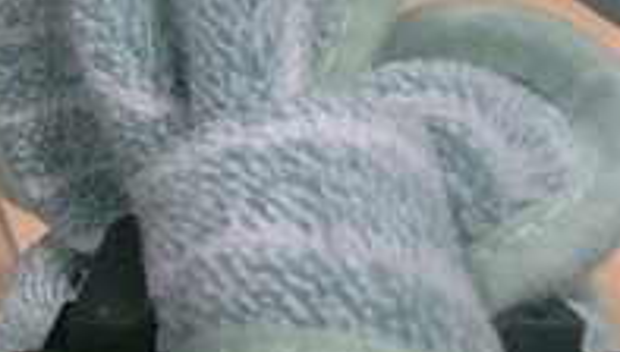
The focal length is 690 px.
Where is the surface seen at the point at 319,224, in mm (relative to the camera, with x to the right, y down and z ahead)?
(1, 5, 71)

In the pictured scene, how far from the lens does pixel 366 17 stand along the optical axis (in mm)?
84

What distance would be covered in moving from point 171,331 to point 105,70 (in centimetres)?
3.3

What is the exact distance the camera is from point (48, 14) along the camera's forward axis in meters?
0.083

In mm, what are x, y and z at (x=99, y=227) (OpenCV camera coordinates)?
(-30, 7, 95)

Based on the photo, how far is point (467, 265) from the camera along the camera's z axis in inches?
3.22

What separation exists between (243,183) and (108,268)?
2.2 centimetres

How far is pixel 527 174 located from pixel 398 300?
0.088ft

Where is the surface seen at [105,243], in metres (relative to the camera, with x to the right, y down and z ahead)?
(-0.027, 0.009, 0.086)

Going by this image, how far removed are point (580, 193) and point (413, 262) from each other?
2.7 centimetres

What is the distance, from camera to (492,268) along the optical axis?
0.081m

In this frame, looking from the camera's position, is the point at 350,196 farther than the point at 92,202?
No

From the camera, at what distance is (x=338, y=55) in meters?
0.084

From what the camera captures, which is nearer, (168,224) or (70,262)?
(168,224)

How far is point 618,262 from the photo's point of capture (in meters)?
0.321

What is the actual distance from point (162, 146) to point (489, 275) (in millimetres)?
41

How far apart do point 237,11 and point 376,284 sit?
0.034m

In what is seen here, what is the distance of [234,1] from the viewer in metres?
0.078

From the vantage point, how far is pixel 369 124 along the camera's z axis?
0.078m

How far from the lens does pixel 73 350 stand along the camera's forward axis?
0.230 feet
